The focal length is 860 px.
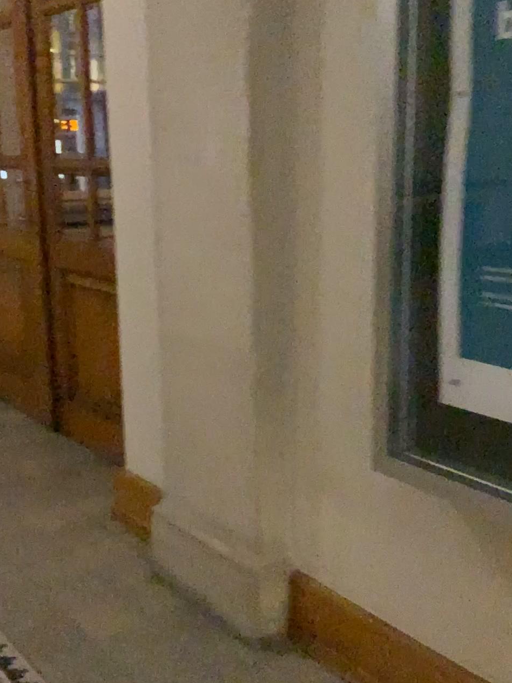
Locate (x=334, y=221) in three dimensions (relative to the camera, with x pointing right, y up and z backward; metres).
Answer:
(0.21, 0.33, -2.35)

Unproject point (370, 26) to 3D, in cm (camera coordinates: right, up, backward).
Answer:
(25, 70, -191)

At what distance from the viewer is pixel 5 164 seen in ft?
14.9

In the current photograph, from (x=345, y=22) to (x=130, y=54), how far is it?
904mm

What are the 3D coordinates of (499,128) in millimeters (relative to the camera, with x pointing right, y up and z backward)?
(494, 433, -1757)

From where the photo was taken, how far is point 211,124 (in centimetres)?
248

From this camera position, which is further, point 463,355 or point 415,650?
point 415,650

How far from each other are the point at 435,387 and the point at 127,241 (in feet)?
5.07

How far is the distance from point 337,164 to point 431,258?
1.59 feet

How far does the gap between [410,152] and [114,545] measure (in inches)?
80.1

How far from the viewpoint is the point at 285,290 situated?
2.41 m

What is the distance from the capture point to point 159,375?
310 cm

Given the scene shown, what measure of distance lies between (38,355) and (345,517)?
8.42ft

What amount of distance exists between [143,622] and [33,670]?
389mm

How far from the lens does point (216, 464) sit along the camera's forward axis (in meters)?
2.72

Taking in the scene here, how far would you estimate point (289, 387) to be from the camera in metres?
2.49

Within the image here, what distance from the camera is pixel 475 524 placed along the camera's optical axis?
2.06 meters

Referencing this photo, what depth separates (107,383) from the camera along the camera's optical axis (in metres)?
4.09

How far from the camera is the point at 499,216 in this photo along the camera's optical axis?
1789mm
